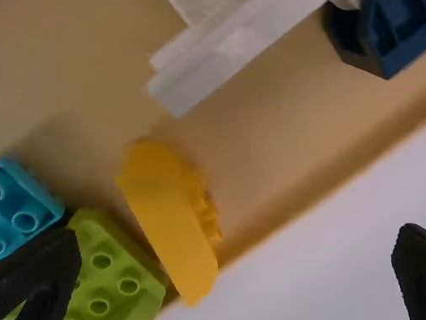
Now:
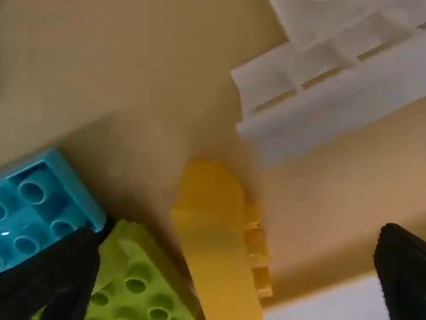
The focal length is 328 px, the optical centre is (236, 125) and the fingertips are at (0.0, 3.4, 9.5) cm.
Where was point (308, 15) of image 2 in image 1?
out of view
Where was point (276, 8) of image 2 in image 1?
out of view
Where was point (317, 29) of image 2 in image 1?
[206, 9]
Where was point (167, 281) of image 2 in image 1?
[132, 256]
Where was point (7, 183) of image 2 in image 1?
out of view
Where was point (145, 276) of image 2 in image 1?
[109, 252]
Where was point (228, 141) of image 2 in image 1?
[158, 120]
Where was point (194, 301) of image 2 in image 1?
[163, 274]
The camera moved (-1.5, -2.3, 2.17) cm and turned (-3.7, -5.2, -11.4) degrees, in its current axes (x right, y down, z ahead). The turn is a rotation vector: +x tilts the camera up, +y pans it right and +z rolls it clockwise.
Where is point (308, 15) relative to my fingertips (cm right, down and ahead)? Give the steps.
Same point in image 1: out of view, so can't triangulate
Depth by eye ≈ 9.6 cm
Right of the camera = (x − centre x) × depth ÷ focal length = (308 − 236) × 9.6 ÷ 328 = 2.1 cm
Down from the camera = (y − centre y) × depth ÷ focal length = (15 − 125) × 9.6 ÷ 328 = -3.2 cm
Offset = (right, down, depth) − fingertips = (2.1, -3.2, 9.6) − (0.0, 3.4, 9.5) = (2.1, -6.6, 0.1) cm
Between the fingers? no
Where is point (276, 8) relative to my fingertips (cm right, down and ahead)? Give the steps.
Same point in image 1: out of view, so can't triangulate
Depth by eye ≈ 9.5 cm
Right of the camera = (x − centre x) × depth ÷ focal length = (276 − 236) × 9.5 ÷ 328 = 1.2 cm
Down from the camera = (y − centre y) × depth ÷ focal length = (8 − 125) × 9.5 ÷ 328 = -3.4 cm
Offset = (right, down, depth) − fingertips = (1.2, -3.4, 9.5) − (0.0, 3.4, 9.5) = (1.2, -6.8, 0.0) cm
Between the fingers? no
